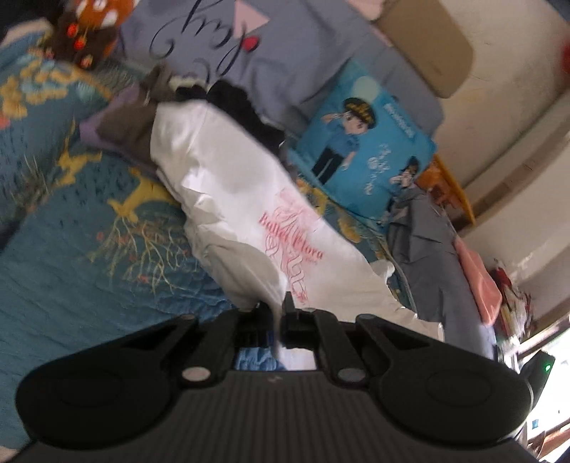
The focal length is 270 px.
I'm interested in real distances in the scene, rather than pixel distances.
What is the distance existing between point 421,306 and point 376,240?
23.2 centimetres

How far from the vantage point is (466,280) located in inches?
22.67

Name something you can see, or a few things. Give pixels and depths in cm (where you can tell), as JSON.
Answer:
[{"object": "blue patterned bedspread", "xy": [71, 221], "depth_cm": 26.1}, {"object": "white T-shirt", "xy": [228, 185]}, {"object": "grey pillow", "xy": [249, 46], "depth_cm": 55.6}]

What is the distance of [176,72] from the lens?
1.863 feet

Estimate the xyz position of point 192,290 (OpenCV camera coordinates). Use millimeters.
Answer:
(-96, 69, 309)

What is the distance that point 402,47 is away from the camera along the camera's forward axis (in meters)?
0.580

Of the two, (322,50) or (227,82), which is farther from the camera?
(322,50)

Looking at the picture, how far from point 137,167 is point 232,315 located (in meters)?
0.349

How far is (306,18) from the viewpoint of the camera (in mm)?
514

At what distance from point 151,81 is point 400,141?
63.7cm

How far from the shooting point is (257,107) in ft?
2.143

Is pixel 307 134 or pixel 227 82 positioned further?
pixel 307 134

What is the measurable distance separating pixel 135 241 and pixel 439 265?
0.699 meters

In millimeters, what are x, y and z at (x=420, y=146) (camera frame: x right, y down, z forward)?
(452, -263, 693)

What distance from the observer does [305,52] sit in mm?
575

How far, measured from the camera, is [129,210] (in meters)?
0.317

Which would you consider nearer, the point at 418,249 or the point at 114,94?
the point at 114,94

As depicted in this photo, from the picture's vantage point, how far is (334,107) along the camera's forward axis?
615mm
